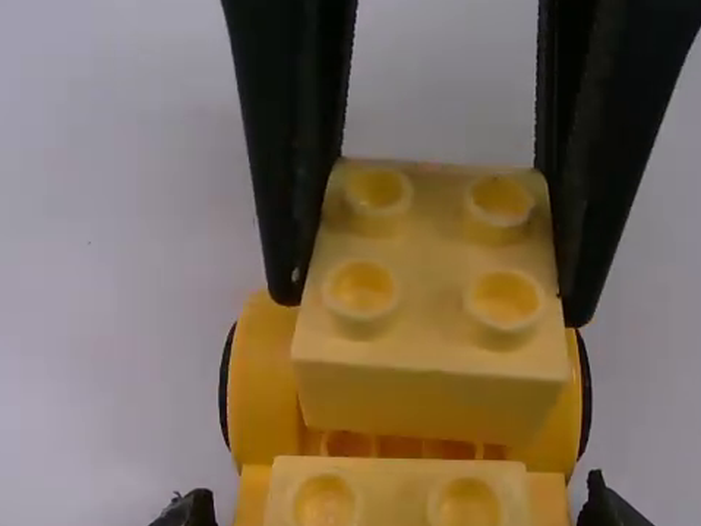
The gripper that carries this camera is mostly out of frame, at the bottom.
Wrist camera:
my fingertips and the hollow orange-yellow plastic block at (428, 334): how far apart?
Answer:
4.2 centimetres
